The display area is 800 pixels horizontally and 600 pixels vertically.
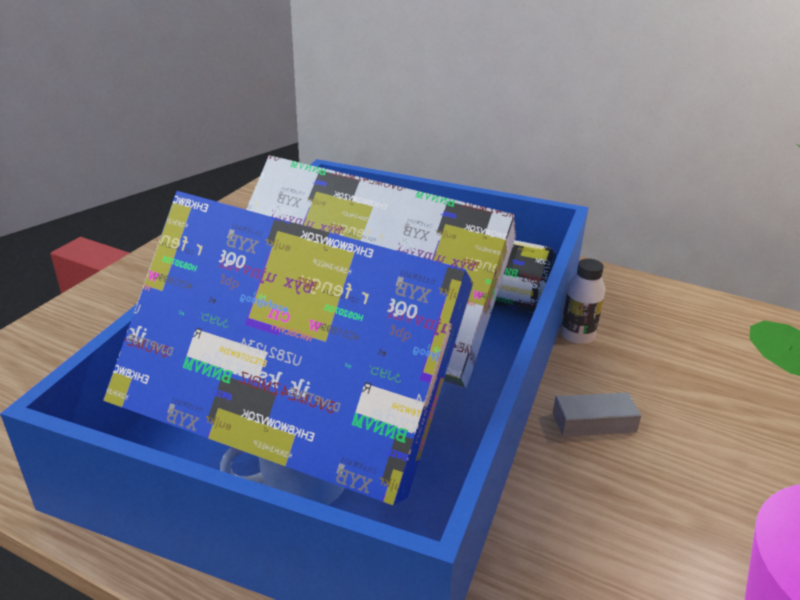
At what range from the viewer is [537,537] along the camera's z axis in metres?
0.674

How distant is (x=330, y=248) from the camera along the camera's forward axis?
60.9 cm

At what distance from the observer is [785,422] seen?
0.812m

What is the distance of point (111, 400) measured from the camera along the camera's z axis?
62.8 centimetres

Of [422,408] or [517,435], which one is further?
[517,435]

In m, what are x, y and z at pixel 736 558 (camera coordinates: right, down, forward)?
(0.301, 0.231, 0.660)

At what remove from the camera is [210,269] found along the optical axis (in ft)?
2.063

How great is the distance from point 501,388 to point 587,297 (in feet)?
0.515

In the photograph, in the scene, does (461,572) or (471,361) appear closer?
(461,572)

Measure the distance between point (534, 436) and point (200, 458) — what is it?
13.66 inches

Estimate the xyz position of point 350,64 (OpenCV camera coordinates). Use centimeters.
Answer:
(-8.7, -41.3, 129.2)

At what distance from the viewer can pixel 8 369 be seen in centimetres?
85.7

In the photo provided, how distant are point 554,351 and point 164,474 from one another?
1.661 feet

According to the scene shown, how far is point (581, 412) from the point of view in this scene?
0.779 meters

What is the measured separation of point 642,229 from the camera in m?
1.191

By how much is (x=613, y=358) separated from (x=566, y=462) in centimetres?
19.7

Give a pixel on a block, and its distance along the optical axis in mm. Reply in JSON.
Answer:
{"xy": [596, 414], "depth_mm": 777}

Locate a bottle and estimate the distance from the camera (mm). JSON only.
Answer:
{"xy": [583, 302], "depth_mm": 892}
